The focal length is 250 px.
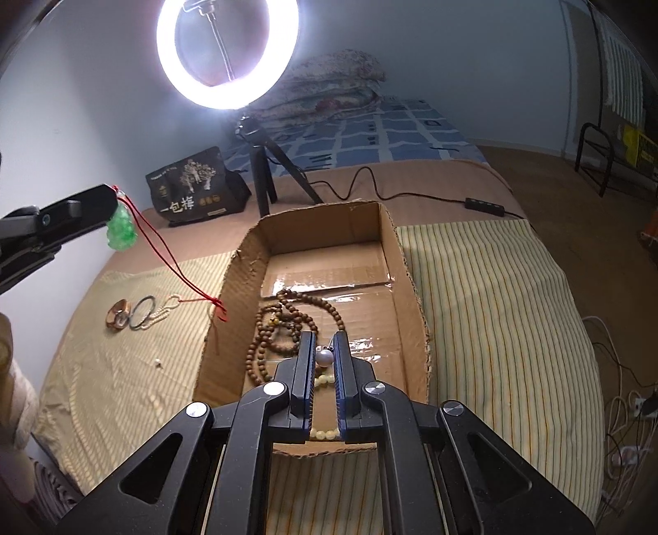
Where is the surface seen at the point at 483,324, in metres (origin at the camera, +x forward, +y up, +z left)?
(0.216, -0.051, -0.161)

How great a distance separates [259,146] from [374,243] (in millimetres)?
227

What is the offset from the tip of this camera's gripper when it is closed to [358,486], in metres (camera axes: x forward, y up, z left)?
(0.017, -0.132, -0.026)

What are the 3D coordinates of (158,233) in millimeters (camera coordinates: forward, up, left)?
(542, 102, 422)

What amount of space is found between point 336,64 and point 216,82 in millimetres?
776

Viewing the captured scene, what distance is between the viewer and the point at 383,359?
217 mm

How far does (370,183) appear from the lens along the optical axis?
459 millimetres

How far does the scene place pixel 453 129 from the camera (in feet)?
2.230

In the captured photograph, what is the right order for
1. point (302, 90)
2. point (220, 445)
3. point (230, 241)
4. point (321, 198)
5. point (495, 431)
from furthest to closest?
point (302, 90) → point (321, 198) → point (230, 241) → point (495, 431) → point (220, 445)

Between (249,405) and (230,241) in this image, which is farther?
(230,241)

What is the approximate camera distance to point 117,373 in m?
0.266

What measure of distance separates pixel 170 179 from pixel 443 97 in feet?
4.985

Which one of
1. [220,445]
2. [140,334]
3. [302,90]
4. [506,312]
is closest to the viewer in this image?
[220,445]

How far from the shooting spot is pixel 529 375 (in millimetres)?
166

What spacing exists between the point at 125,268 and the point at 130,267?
0.028 meters

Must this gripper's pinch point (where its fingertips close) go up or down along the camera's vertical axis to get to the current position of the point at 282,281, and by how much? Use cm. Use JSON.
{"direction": "up", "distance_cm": 2.7}

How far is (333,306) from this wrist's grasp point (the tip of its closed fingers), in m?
0.144

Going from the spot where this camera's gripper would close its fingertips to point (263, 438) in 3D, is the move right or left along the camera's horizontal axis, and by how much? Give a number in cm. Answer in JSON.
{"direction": "left", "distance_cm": 1.8}

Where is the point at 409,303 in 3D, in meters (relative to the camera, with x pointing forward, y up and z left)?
(0.203, -0.025, -0.072)

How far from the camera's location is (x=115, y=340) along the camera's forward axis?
316 mm

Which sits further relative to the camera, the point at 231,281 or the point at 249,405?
the point at 231,281

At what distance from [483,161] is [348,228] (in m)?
0.436

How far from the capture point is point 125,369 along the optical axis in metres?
0.271

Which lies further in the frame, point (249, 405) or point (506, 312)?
point (506, 312)

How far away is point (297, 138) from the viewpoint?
84.3 cm

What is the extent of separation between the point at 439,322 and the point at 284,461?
0.196m

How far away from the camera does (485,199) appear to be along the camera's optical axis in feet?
1.182
